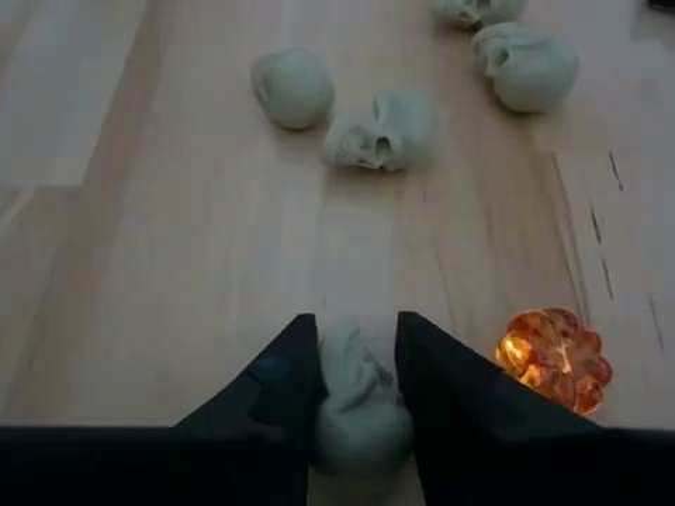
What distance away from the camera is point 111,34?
0.17 m

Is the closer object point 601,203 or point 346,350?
point 346,350

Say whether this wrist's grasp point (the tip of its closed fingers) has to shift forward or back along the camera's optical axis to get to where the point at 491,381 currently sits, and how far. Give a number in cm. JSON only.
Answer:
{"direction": "back", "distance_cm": 3.7}

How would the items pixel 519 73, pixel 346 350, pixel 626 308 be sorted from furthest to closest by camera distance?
pixel 519 73 → pixel 626 308 → pixel 346 350

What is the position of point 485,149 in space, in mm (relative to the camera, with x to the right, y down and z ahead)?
(44, -31, 140)

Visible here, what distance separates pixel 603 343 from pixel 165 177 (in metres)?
0.12

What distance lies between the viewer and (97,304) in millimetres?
114

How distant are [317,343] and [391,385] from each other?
0.02 m

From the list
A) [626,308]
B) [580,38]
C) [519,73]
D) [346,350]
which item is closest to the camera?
[346,350]

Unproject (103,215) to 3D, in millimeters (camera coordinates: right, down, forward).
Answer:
(-68, -11, 127)

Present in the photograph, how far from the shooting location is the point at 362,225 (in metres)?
0.13

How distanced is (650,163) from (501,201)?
0.05 meters

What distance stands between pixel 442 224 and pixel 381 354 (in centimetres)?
4.1

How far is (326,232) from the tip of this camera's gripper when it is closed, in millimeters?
30

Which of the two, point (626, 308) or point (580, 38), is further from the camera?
point (580, 38)

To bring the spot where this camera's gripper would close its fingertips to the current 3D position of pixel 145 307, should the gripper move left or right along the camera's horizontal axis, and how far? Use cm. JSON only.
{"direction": "left", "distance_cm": 5.3}

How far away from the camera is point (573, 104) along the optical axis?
0.15 metres

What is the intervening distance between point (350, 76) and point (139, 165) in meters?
0.07

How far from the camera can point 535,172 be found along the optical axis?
136 mm

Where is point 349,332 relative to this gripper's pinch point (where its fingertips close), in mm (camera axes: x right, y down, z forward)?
(-1, -1, -3)

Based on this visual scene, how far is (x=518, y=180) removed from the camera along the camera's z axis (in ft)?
0.44

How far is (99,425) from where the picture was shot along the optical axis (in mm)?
101

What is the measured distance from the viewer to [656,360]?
11.1 cm

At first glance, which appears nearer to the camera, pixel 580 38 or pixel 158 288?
pixel 158 288

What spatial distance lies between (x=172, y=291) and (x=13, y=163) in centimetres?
7.3

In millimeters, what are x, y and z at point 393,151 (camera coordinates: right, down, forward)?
(15, -28, 125)

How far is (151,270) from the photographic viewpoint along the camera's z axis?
4.70 inches
